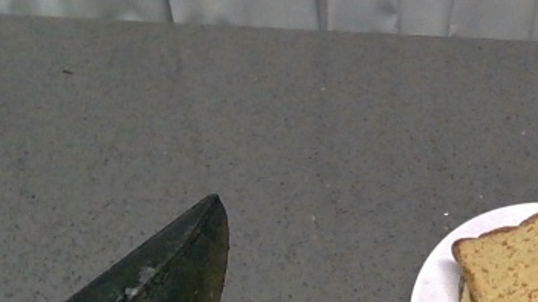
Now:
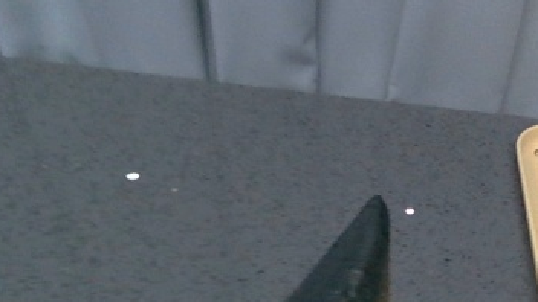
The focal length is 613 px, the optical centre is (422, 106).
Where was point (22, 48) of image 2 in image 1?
[188, 15]
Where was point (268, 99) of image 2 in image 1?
[366, 39]
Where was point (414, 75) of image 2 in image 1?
[468, 14]
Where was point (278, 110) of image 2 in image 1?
[375, 45]
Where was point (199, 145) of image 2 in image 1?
[329, 66]
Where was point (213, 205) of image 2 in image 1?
[350, 96]
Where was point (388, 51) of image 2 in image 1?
out of view
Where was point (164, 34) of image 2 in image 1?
out of view
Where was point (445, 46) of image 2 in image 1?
out of view
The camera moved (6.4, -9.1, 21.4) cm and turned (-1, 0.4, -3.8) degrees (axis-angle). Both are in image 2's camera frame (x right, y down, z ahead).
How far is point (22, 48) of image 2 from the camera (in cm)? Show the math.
Same point in image 1: (188, 15)
Lens distortion: too large to triangulate
Depth ≈ 52.0 cm
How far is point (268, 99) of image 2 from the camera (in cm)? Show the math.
Same point in image 1: (366, 39)
Lens distortion: small
With the camera's turn undone = (366, 39) rotated by (1, -0.4, 3.8) degrees = (366, 24)
Shift in x = 366 - 268 = 98 px
Pixels from centre = 366 - 422 = -56 px
Depth = (focal length × move right - pixels from centre × move ahead) / shift = (613 × 6.4 - (-56) × 21.4) / 98 = (3923.2 - (-1198.4)) / 98 = 5121.6 / 98 = 52.3 cm
